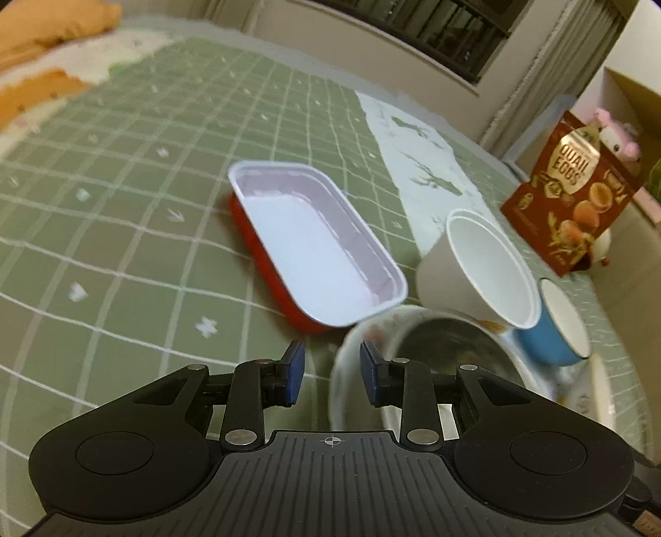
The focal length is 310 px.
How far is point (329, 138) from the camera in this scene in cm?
48.2

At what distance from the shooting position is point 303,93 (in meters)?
0.601

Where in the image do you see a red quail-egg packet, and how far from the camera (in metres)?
[574, 194], 0.564 metres

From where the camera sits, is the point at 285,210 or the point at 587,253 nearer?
the point at 285,210

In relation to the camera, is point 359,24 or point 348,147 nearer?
point 348,147

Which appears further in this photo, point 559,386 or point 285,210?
point 559,386

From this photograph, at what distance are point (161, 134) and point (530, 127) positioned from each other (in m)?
2.250

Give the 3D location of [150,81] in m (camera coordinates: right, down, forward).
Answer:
(-0.306, -0.327, 0.384)

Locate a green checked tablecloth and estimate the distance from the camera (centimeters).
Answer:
[124,248], 19.9 centimeters

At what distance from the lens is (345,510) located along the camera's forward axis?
4.0 cm

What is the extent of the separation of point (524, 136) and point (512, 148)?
0.446ft

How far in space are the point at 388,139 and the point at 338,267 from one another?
0.456 metres

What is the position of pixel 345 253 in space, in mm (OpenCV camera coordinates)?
(14, -19, 304)

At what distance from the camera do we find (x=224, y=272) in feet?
0.746

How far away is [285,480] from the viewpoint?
4.7 cm

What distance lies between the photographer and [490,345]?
205mm

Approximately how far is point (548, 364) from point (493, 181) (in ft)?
2.298

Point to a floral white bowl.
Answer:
[343,372]

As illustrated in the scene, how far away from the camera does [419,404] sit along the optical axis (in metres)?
0.074

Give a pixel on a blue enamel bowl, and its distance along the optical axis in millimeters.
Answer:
[558, 331], 303 millimeters

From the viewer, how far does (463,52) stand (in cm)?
163.9

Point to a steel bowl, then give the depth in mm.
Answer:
[446, 351], 212 mm

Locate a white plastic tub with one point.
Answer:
(488,264)
